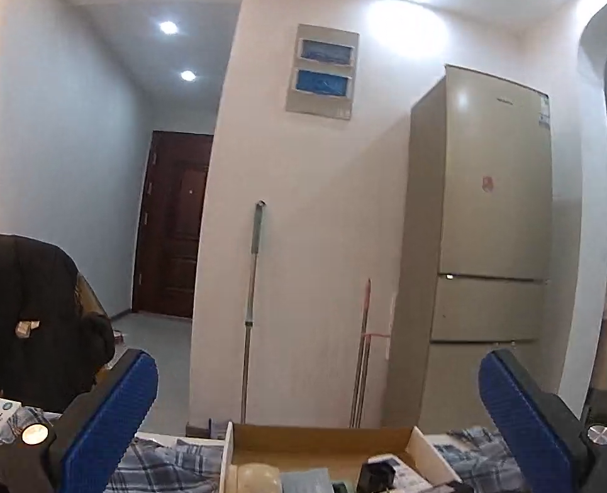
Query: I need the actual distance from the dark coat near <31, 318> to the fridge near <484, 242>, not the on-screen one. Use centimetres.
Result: roughly 173.5 centimetres
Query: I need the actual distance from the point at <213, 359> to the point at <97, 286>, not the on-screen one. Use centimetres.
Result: roughly 216.7 centimetres
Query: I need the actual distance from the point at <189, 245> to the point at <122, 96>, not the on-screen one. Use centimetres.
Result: roughly 183.3 centimetres
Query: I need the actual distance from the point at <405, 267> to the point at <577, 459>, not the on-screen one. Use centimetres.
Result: roughly 172.0 centimetres
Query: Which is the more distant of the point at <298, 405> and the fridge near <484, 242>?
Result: the point at <298, 405>
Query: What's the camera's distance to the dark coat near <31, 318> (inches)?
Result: roughly 46.0 inches
